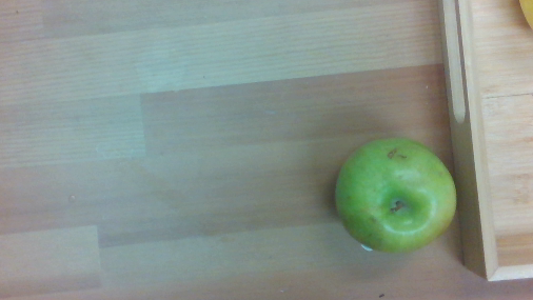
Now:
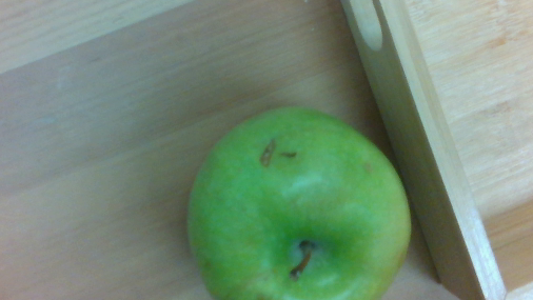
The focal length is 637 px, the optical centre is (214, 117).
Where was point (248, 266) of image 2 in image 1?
[369, 202]
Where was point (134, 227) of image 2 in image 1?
[300, 181]
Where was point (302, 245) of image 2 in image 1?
[397, 203]
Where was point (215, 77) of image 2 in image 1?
[365, 114]
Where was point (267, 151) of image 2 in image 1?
[391, 152]
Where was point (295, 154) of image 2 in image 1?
[406, 157]
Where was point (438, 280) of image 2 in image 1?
[463, 263]
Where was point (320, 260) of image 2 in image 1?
[405, 211]
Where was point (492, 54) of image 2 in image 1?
[526, 144]
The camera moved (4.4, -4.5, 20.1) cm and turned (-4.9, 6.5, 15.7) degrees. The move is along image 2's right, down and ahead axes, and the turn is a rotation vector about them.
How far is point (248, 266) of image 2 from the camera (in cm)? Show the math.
In image 1: (369, 202)
Lens distortion: small
Corrected for the turn = (369, 202) rotated by (4.9, -6.5, -15.7) degrees = (304, 112)
Disparity in y = 112 − 266 = -154 px
Pixels from centre = 112 − 117 = -5 px
Depth = (focal length × move down − pixels from centre × move ahead) ÷ disparity = (637 × (-4.5) − (-5) × 20.1) ÷ (-154) = (-2866.5 − (-100.5)) ÷ (-154) = -2766 ÷ (-154) = 18.0 cm
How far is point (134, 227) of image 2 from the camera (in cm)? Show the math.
In image 1: (300, 181)
Lens distortion: small
Corrected for the turn = (300, 181) rotated by (4.9, -6.5, -15.7) degrees = (234, 111)
Disparity in y = 111 − 227 = -116 px
Pixels from centre = 111 − 117 = -6 px
Depth = (focal length × move down − pixels from centre × move ahead) ÷ disparity = (637 × (-4.5) − (-6) × 20.1) ÷ (-116) = (-2866.5 − (-120.6)) ÷ (-116) = -2745.9 ÷ (-116) = 23.7 cm
